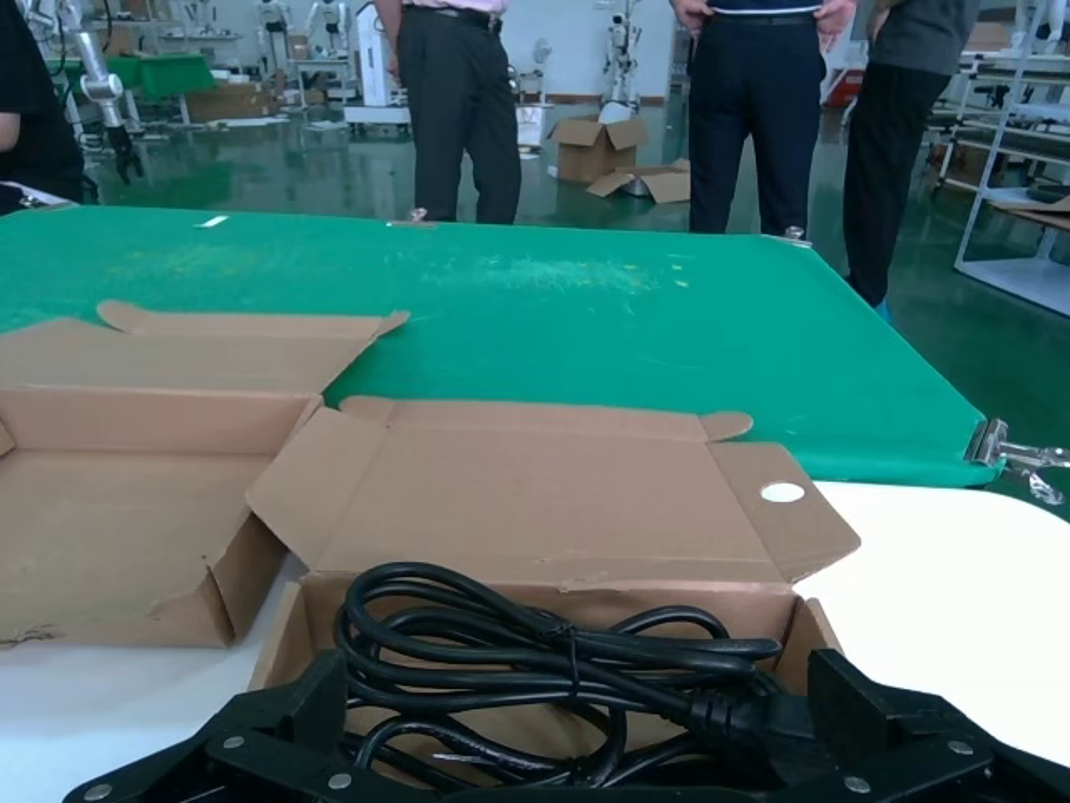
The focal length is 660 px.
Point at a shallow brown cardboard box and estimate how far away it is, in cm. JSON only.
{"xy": [596, 514], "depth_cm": 37.2}
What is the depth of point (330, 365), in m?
0.523
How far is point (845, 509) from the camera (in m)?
0.447
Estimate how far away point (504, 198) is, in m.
2.030
